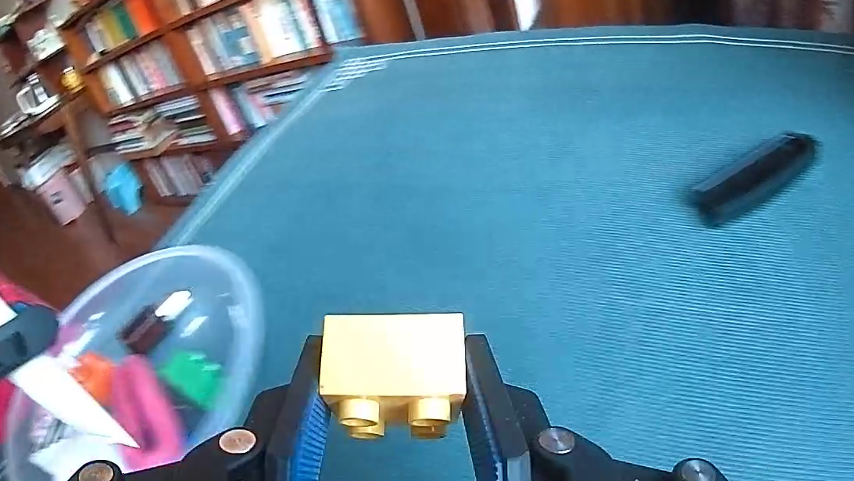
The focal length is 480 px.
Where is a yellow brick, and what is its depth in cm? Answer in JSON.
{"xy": [394, 363], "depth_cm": 9.9}
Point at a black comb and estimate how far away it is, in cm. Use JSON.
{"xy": [755, 177], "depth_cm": 21.6}
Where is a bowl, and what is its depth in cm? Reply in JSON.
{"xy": [236, 300], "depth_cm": 26.6}
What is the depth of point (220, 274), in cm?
29.6
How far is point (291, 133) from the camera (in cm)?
49.7
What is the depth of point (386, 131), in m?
0.429
